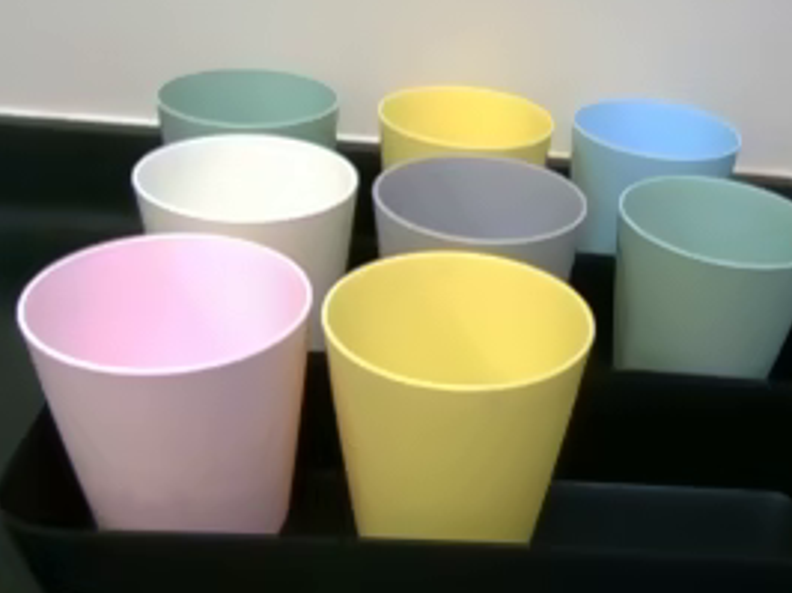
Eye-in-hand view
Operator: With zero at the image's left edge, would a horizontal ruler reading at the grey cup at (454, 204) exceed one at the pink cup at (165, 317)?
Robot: yes
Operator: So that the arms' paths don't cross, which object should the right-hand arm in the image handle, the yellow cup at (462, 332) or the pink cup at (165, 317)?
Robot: the yellow cup
